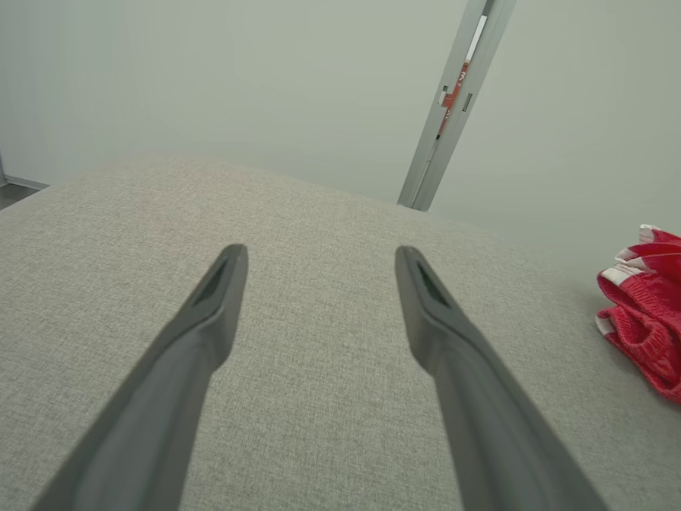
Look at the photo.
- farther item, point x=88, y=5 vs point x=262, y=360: Point x=88, y=5
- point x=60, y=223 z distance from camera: 30.0 cm
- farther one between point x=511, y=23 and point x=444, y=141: Point x=444, y=141
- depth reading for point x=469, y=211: 84.5 cm
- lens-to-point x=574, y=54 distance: 67.6 cm
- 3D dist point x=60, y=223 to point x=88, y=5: 62.2 cm
